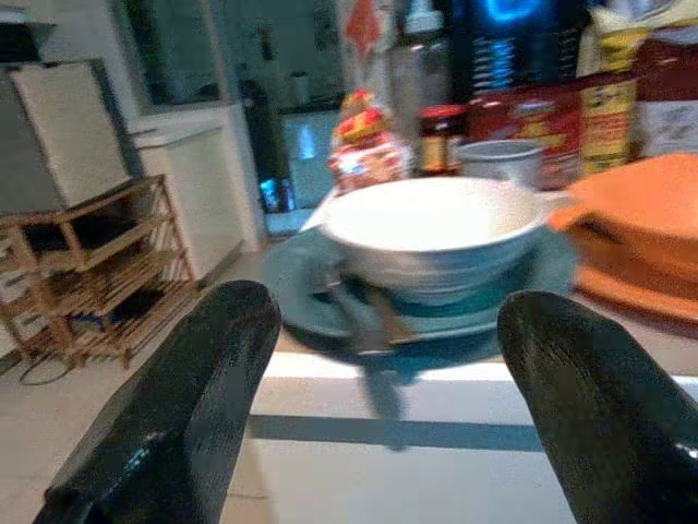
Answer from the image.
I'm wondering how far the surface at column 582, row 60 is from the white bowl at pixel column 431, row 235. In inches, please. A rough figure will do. 19 in
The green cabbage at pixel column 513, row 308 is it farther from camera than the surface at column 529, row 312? green cabbage not visible
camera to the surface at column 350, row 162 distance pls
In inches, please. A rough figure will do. 23 in
